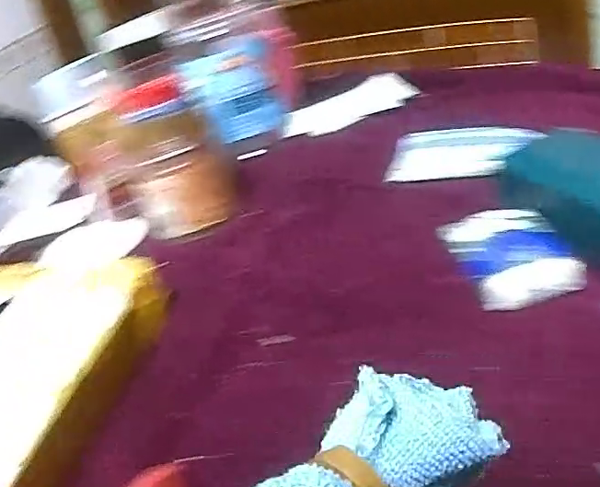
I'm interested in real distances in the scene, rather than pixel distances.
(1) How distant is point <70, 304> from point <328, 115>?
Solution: 374 mm.
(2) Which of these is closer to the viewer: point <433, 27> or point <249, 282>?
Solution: Point <249, 282>.
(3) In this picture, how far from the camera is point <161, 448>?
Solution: 290 mm.
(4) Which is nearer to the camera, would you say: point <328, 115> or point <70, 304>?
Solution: Point <70, 304>.
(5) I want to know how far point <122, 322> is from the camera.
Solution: 346 mm.
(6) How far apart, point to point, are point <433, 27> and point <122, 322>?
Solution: 1050 mm.
